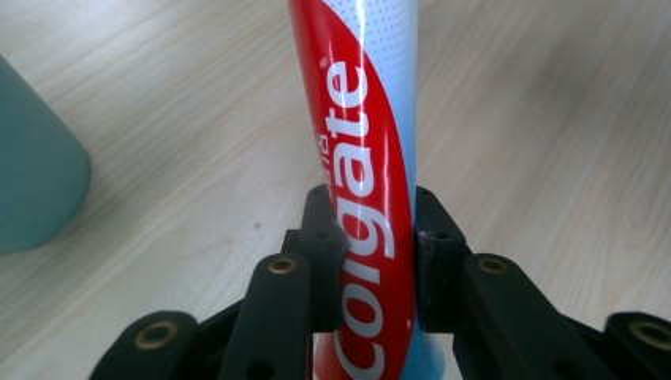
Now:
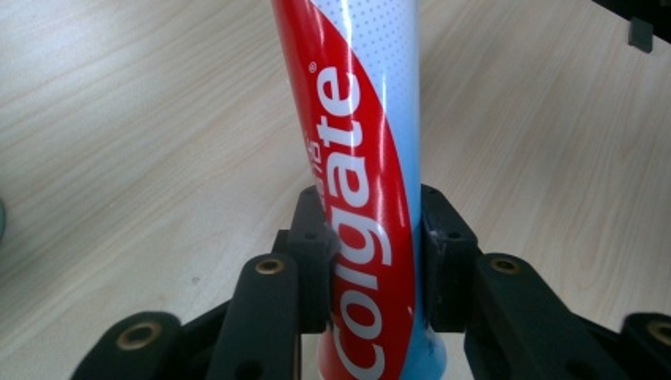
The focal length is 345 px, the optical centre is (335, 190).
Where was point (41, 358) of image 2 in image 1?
[133, 286]
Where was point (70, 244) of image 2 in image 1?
[146, 190]
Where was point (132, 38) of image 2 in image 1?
out of view
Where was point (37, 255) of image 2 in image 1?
[119, 199]
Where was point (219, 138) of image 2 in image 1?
[273, 93]
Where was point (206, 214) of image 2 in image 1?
[265, 165]
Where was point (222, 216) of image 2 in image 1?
[279, 167]
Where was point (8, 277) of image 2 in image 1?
[98, 217]
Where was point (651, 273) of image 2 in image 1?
out of view
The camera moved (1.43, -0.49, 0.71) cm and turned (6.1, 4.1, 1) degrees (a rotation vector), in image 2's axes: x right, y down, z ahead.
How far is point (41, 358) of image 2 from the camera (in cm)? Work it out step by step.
Match in image 1: (133, 286)
Lens distortion: small
With the camera's turn undone = (133, 286) rotated by (-6.1, -4.1, -1) degrees = (92, 337)
Disparity in x = 92 - 41 = 51 px
Pixels from centre = 92 - 335 = -243 px
Depth = (focal length * move right - pixels from centre * move ahead) / disparity = (345 * 1.43 - (-243) * 0.71) / 51 = (493.35 - (-172.53)) / 51 = 665.88 / 51 = 13.1 cm
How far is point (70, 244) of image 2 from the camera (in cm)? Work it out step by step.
Match in image 1: (146, 190)
Lens distortion: small
With the camera's turn undone = (146, 190) rotated by (-6.1, -4.1, -1) degrees = (112, 231)
Disparity in x = 112 - 70 = 42 px
Pixels from centre = 112 - 335 = -223 px
Depth = (focal length * move right - pixels from centre * move ahead) / disparity = (345 * 1.43 - (-223) * 0.71) / 42 = (493.35 - (-158.33)) / 42 = 651.68 / 42 = 15.5 cm
